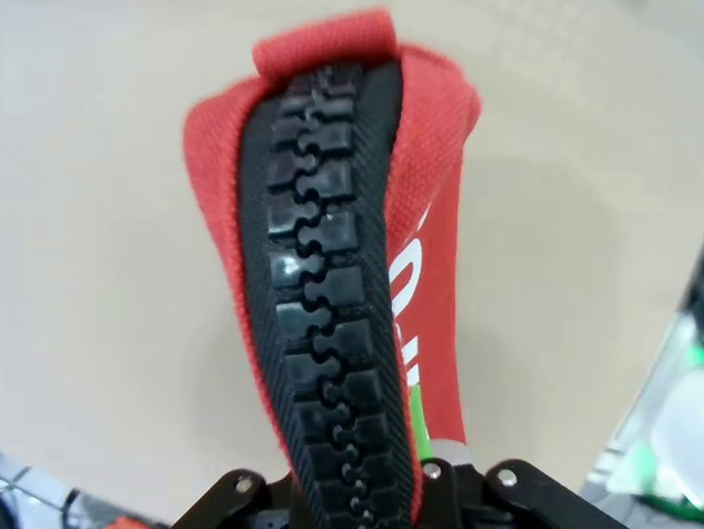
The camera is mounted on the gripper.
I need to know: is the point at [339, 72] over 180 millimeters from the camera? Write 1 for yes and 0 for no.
0

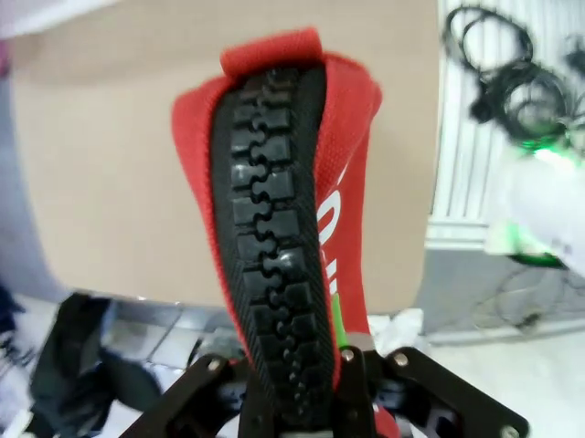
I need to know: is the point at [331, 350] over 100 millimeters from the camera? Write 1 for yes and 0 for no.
0

